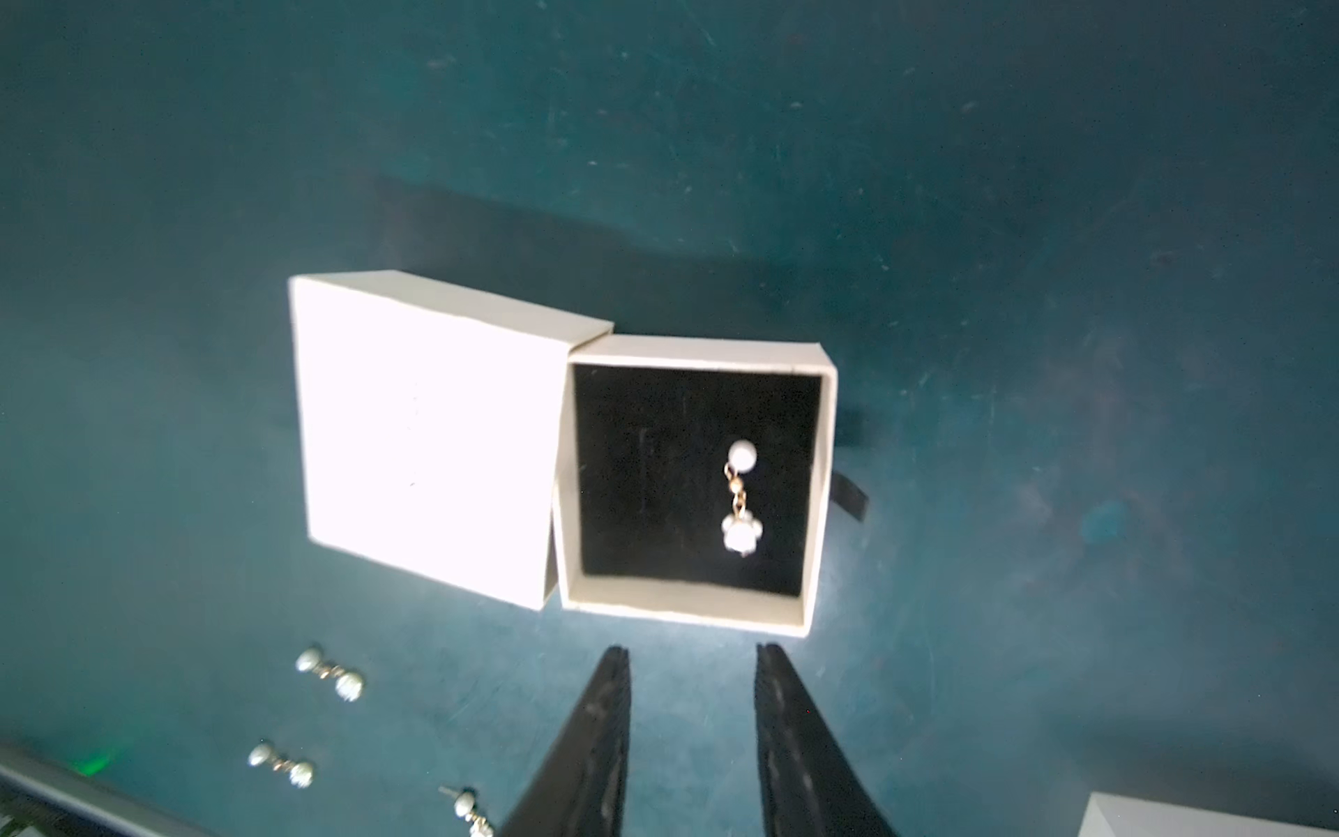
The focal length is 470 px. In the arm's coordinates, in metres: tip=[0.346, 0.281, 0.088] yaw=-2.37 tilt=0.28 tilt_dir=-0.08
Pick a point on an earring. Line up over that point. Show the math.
Earring: at (741, 527)
Where the gripper would land: (713, 539)
Error right in the image ≈ 0.009 m
Error up in the image ≈ 0.006 m
Image right, in the arm's axes = (cos(yaw), sin(yaw)) = (cos(-2.37), sin(-2.37)) = (-0.717, -0.697)
Image up, in the arm's axes = (-sin(yaw), cos(yaw)) = (0.697, -0.717)
Move = error right × image right + error up × image up = 0.009 × (-0.717, -0.697) + 0.006 × (0.697, -0.717) = (-0.002, -0.011) m
Goal = tip + move = (0.346, 0.281) + (-0.002, -0.011) = (0.344, 0.270) m
Distance to move = √((-0.002)² + (-0.011)²) = 0.011 m
Lined up before moving (within 0.02 m)? 0.011 < 0.02, so yes
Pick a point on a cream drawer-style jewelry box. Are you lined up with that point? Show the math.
Cream drawer-style jewelry box: at (518, 443)
Where the gripper would land: (713, 539)
Error right in the image ≈ -0.054 m
Error up in the image ≈ 0.032 m
Image right, in the arm's axes = (cos(yaw), sin(yaw)) = (cos(-2.37), sin(-2.37)) = (-0.717, -0.697)
Image up, in the arm's axes = (-sin(yaw), cos(yaw)) = (0.697, -0.717)
Move = error right × image right + error up × image up = -0.054 × (-0.717, -0.697) + 0.032 × (0.697, -0.717) = (0.061, 0.015) m
Goal = tip + move = (0.346, 0.281) + (0.061, 0.015) = (0.407, 0.296) m
Distance to move = √(0.061² + 0.015²) = 0.063 m
Lined up (within 0.02 m)? 0.063 ≥ 0.02, so no
